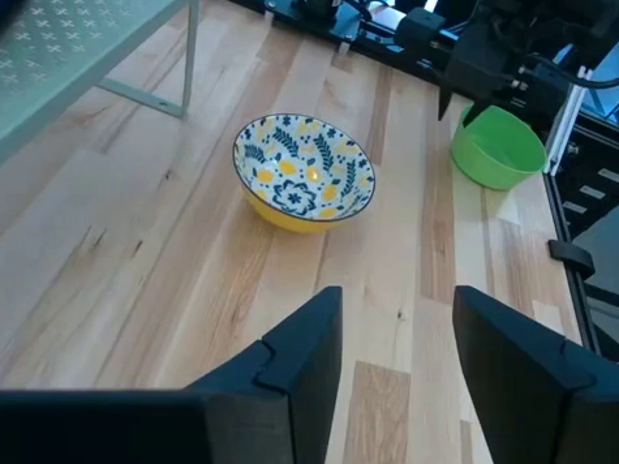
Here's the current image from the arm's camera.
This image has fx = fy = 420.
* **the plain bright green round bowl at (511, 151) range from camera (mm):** 548
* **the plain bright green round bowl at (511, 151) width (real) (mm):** 113
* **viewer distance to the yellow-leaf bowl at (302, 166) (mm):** 402
